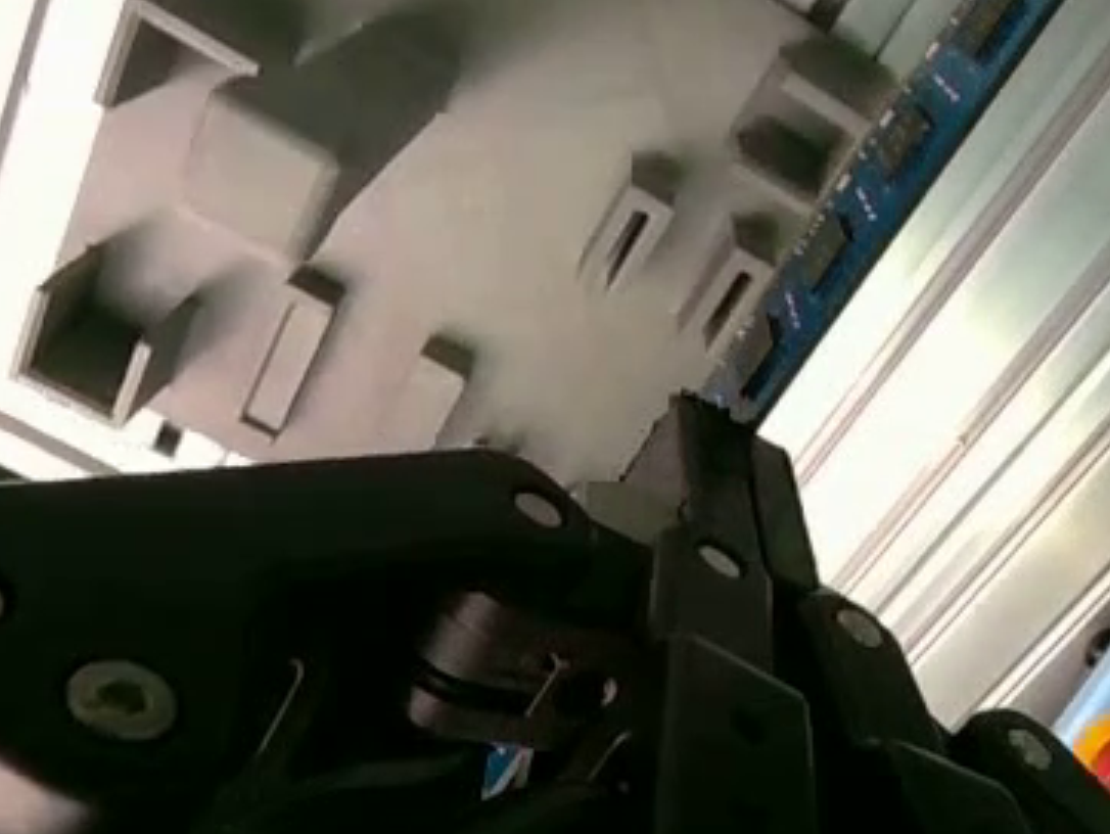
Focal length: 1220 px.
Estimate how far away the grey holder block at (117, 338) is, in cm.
35.7
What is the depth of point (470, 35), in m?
0.35
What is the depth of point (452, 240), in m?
0.38
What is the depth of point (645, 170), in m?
0.37
